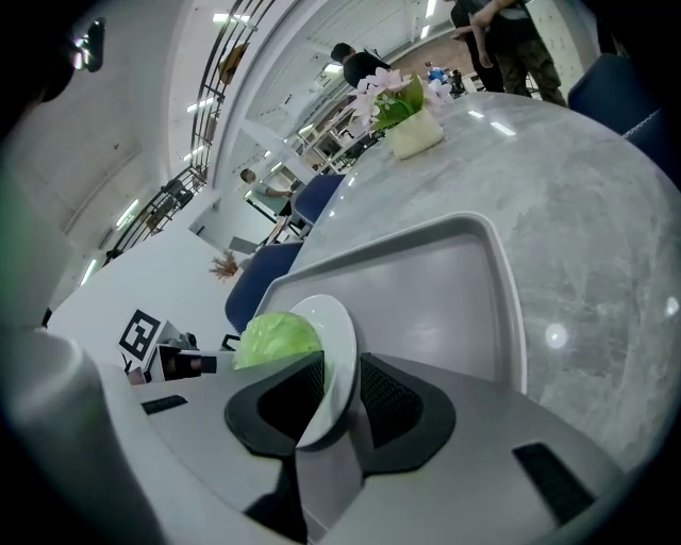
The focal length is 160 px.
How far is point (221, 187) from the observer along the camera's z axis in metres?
3.392

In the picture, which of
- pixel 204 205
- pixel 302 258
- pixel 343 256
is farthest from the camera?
pixel 204 205

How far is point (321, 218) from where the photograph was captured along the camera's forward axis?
0.552m

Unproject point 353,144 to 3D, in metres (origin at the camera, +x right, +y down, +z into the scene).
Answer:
(0.192, -2.018, 2.031)

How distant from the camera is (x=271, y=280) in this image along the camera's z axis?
1.584 feet

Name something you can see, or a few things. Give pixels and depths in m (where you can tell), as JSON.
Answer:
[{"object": "tray", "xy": [426, 287], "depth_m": 0.134}, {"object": "cabbage", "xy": [270, 339]}]

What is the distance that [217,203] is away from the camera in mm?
3564

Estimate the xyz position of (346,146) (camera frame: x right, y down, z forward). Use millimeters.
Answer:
(82, -2048, 2111)

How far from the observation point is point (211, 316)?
6.552 ft

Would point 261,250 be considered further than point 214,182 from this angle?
No

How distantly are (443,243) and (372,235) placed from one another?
0.440 ft

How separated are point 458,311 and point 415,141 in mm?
379

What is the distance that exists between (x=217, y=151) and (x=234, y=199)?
171.3 cm

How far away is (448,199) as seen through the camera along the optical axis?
18.1 centimetres

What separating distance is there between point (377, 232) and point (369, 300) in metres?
0.132

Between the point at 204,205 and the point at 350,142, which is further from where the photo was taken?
the point at 204,205

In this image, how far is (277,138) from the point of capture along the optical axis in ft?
6.991

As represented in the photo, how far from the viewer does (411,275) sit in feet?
0.497
